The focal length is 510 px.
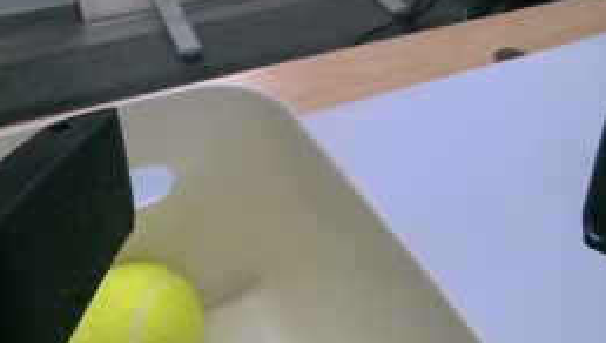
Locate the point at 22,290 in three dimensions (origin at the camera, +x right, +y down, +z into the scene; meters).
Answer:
(-0.036, 0.015, 0.066)

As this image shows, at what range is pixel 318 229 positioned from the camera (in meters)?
0.23

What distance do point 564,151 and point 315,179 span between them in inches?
12.06

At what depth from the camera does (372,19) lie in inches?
73.56

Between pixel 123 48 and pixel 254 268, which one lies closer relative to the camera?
pixel 254 268

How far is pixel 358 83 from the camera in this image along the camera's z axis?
0.51 meters

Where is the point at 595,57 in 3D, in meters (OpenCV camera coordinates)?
(0.314, -0.122, 0.531)

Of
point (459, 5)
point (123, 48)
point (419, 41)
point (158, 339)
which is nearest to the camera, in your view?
point (158, 339)

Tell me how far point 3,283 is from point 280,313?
0.801 ft

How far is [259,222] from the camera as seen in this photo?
0.935 ft

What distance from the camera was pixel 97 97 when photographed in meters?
1.46

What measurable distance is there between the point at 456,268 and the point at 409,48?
299 millimetres

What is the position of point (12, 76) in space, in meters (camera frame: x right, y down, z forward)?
(-0.832, -0.274, 1.500)

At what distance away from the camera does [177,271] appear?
0.29m

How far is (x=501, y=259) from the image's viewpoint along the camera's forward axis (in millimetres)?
343

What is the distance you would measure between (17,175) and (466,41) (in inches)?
22.53

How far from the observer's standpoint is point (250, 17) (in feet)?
5.95

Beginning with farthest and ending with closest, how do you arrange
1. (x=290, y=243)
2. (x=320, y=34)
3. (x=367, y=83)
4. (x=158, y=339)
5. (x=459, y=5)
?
(x=459, y=5)
(x=320, y=34)
(x=367, y=83)
(x=290, y=243)
(x=158, y=339)

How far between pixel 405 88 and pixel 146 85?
1.19m

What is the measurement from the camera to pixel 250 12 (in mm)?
1837

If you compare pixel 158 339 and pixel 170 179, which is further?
pixel 170 179

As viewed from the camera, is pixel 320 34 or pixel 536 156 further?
pixel 320 34

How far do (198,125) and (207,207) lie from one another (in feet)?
0.17
